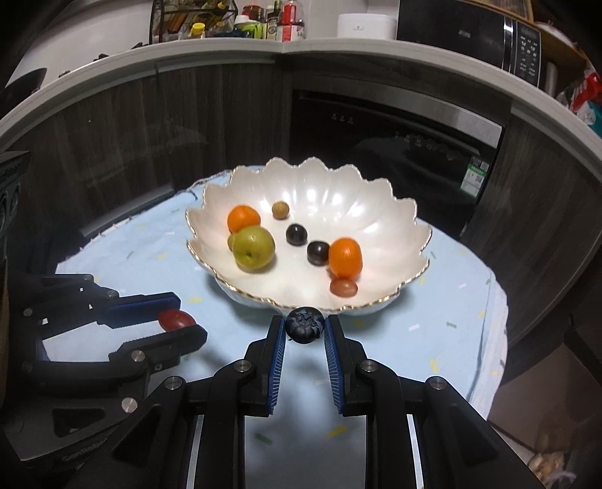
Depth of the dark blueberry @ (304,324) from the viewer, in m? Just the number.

0.118

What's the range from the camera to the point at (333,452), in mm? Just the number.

132

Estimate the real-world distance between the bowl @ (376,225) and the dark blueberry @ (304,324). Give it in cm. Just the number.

23.8

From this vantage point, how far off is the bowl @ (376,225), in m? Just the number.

0.317

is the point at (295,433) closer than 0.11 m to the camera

no

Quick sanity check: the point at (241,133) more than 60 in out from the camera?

no

